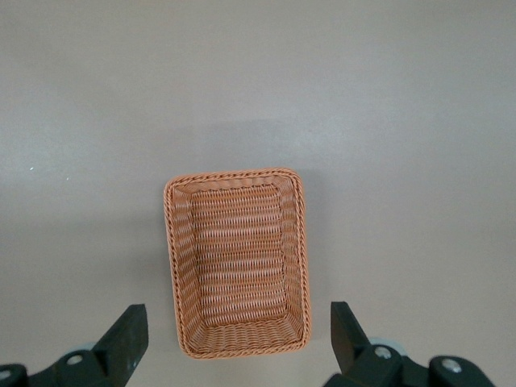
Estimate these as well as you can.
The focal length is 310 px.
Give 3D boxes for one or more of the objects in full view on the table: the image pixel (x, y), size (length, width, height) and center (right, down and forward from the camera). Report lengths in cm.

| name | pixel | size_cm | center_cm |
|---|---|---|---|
| brown wicker basket | [236, 240] | [33.5, 24.2, 5.7] | [-3.5, 12.8, 58.6] |

